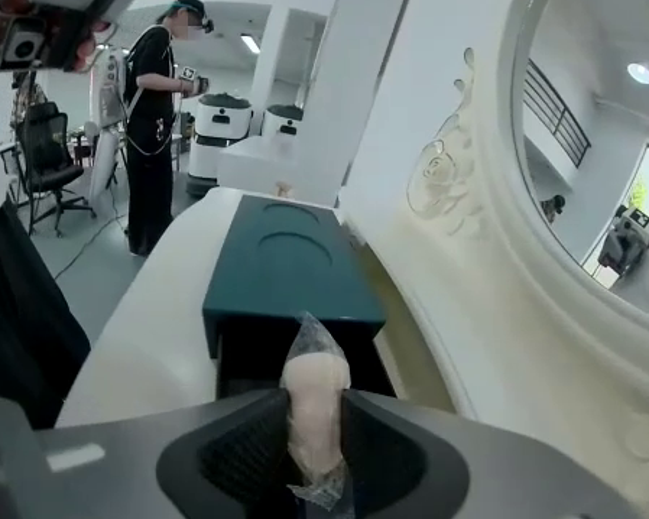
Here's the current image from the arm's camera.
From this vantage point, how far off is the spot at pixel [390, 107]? 687mm
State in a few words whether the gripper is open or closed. Closed around an object
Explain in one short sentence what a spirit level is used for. A spirit level is used to check whether a surface is perfectly horizontal or vertical.
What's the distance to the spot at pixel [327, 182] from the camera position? 1076mm
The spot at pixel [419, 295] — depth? 203mm
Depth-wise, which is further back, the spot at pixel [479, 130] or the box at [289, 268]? the spot at pixel [479, 130]
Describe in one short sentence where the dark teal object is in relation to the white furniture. The dark teal object is on top of the white furniture, next to the ornate mirror frame.
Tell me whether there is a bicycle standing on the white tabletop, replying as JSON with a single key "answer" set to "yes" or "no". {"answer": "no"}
